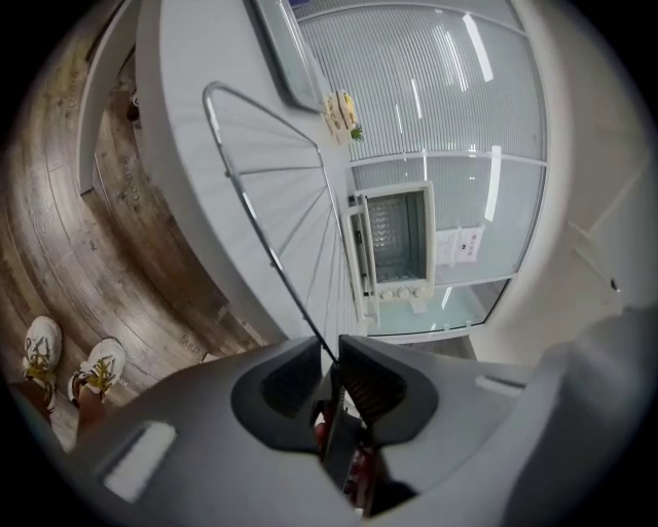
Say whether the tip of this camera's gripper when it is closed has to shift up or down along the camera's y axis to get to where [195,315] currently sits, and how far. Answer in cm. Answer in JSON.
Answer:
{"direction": "down", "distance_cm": 20.9}

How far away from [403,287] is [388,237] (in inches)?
11.25

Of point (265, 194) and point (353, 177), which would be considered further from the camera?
point (353, 177)

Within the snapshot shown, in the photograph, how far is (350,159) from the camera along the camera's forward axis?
800mm

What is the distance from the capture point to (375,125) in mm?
688

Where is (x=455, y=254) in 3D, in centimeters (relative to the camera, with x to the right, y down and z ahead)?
(99.0, -5.2, 103.8)

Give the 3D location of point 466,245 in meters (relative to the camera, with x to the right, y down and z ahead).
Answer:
(1.046, -0.123, 0.976)

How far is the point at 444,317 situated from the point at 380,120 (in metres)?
2.148

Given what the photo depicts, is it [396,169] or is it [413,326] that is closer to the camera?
[396,169]

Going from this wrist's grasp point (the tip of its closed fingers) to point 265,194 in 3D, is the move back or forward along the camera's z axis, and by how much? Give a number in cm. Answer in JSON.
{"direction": "back", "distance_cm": 2.3}

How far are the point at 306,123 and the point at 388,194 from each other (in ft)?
1.136

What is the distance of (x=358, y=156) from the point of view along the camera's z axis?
81.3 centimetres

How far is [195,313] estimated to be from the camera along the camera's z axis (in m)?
0.587

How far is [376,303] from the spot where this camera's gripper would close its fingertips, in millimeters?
263

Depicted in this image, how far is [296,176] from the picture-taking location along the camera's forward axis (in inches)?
5.43

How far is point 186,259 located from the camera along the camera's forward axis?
1.881 feet

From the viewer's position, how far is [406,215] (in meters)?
0.636

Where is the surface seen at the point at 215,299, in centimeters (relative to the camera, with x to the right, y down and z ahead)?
(-62.1, 20.2, 70.5)

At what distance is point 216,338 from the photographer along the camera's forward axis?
0.670 meters

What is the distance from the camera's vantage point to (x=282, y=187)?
106 millimetres

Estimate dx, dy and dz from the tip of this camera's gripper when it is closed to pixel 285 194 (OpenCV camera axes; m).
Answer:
(-0.043, -0.105, 0.000)

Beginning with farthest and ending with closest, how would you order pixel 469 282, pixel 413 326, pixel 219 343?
1. pixel 413 326
2. pixel 469 282
3. pixel 219 343

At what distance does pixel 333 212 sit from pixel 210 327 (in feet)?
2.822

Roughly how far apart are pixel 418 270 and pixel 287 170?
23.48 inches

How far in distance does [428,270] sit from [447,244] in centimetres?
75.9

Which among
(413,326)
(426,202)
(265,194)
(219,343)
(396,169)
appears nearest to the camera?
(265,194)
